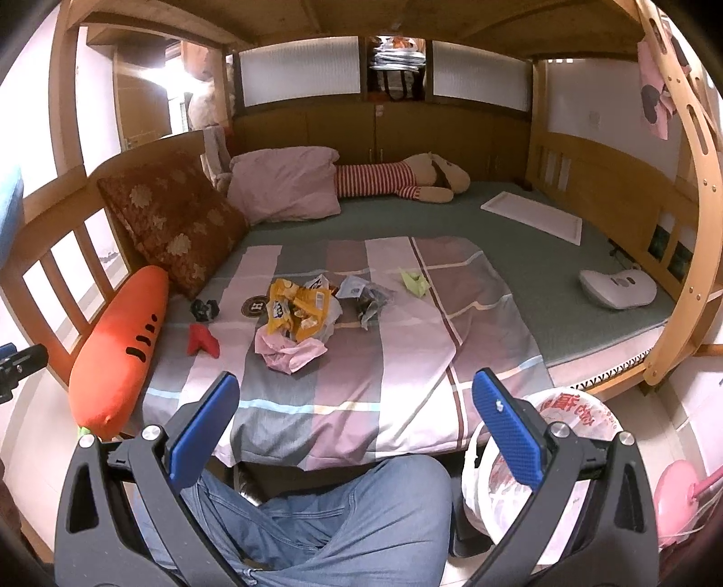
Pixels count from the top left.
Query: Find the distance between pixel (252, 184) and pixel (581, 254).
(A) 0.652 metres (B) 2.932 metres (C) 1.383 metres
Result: (C) 1.383 metres
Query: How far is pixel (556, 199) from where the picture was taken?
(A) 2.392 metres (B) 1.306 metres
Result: (B) 1.306 metres
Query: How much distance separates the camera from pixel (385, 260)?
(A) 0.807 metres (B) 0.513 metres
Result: (A) 0.807 metres
